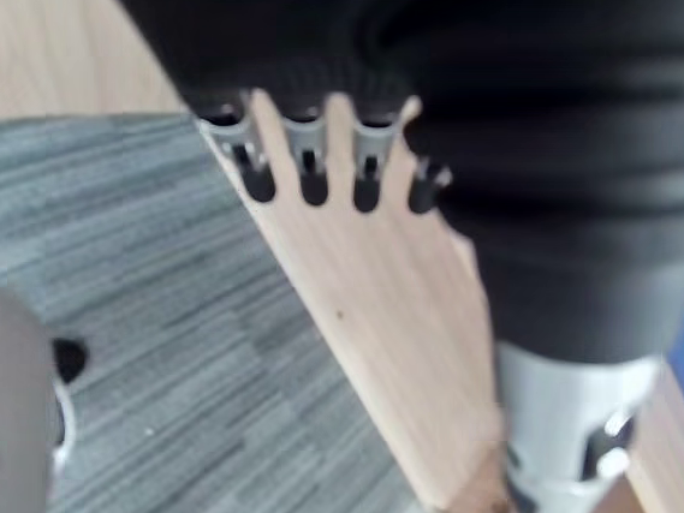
distance from camera to the point at x=488, y=185 (metres)? Format: JSON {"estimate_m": 0.045}
So how far away from us is the point at x=665, y=363 in this picture (metres)? Format: JSON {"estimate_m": 0.352}
Estimate, in the real 3D scene, the distance from the point at x=665, y=363 to the point at x=299, y=434. Measure in metres. Format: JSON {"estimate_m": 0.516}
What distance is the point at x=646, y=493 from the camera at (metres)? Format: JSON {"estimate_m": 0.290}
